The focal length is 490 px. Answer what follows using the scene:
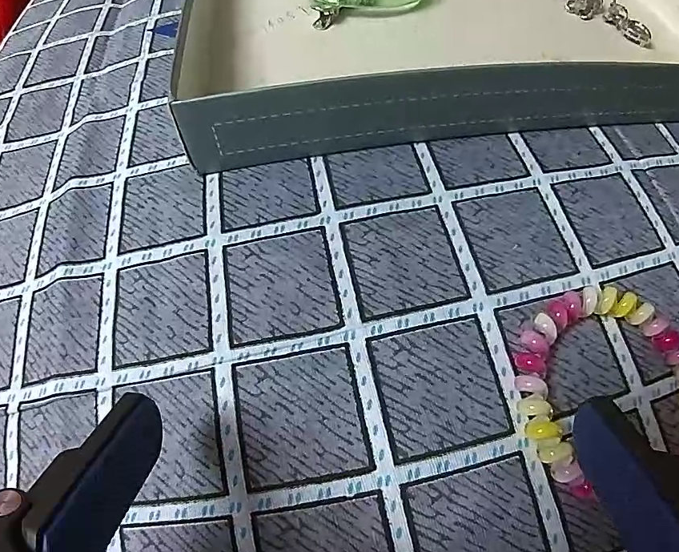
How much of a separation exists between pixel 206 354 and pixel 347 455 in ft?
0.166

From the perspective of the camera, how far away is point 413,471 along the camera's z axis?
0.122 metres

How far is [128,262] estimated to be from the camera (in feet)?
0.532

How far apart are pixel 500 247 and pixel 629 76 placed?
0.307 ft

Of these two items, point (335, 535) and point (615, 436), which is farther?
point (335, 535)

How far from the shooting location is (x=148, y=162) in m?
0.187

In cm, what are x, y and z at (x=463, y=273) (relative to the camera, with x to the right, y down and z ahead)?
(3.9, -0.1, 15.2)

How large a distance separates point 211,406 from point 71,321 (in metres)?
0.060

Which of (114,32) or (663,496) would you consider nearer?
(663,496)

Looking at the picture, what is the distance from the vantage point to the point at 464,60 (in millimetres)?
205

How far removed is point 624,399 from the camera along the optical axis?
0.126m

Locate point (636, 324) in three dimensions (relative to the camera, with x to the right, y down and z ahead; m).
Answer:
(0.092, 0.016, 0.134)

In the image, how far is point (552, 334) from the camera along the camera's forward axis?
0.435 feet

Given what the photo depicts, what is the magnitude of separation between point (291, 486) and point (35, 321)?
108 millimetres

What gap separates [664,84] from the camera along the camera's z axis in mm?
165

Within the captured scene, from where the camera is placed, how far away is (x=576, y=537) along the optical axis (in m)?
0.108

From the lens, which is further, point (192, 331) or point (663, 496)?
point (192, 331)
